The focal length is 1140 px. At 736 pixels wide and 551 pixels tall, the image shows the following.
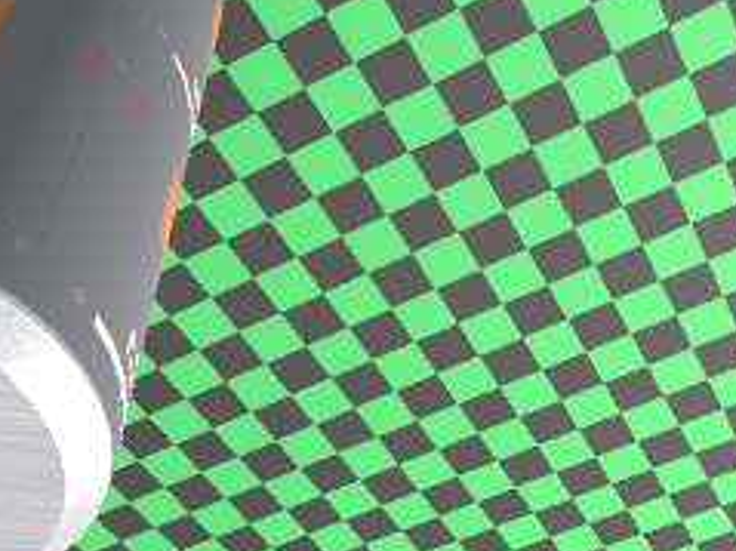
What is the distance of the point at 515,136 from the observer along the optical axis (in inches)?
9.78

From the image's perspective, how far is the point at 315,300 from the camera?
274 mm

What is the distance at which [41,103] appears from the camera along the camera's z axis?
0.448ft

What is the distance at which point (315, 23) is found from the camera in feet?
0.766

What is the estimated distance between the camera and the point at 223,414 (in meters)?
0.296

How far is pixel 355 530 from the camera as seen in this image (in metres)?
0.323

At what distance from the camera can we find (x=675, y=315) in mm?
277
